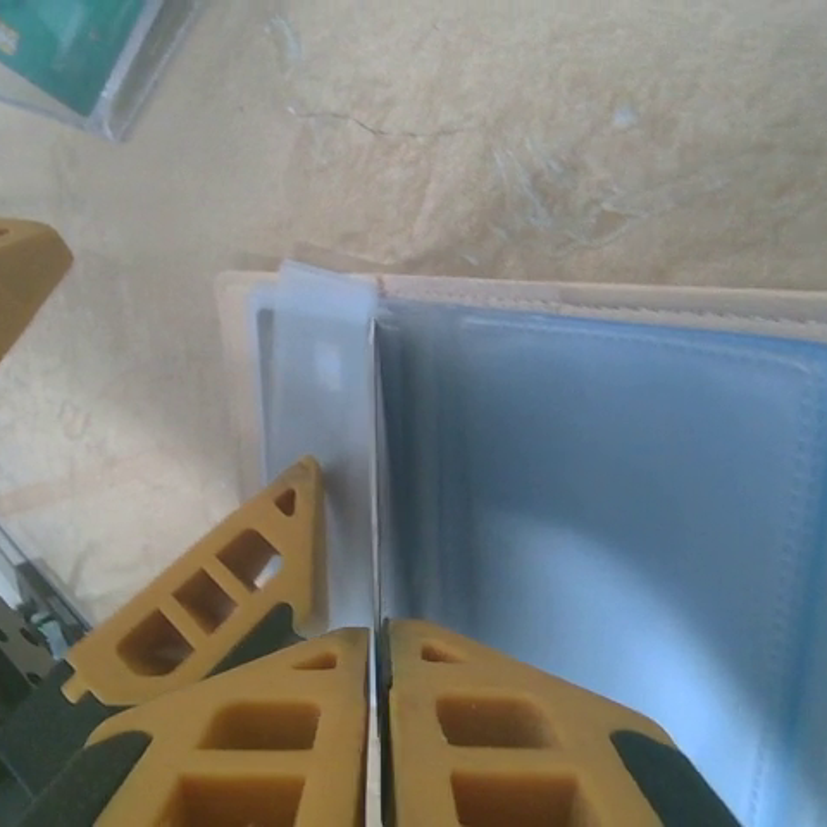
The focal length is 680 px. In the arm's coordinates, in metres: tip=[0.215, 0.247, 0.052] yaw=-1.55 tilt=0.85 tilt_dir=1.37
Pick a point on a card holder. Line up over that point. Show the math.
Card holder: pixel (640, 507)
Spot straight below the gripper: (542, 563)
Error right in the image ≈ 0.016 m
Error up in the image ≈ 0.017 m
Image right, in the arm's axes = (cos(yaw), sin(yaw)) = (cos(-1.55), sin(-1.55)) = (0.021, -1.000)
Image up, in the arm's axes = (-sin(yaw), cos(yaw)) = (1.000, 0.021)
Move = error right · image right + error up · image up = 0.016 · (0.021, -1.000) + 0.017 · (1.000, 0.021) = (0.017, -0.016) m
Target = tip + move = (0.215, 0.247) + (0.017, -0.016) = (0.232, 0.231) m
Distance to move = √(0.017² + (-0.016)²) = 0.023 m
Lined up already (within 0.02 m)? 0.023 ≥ 0.02, so no
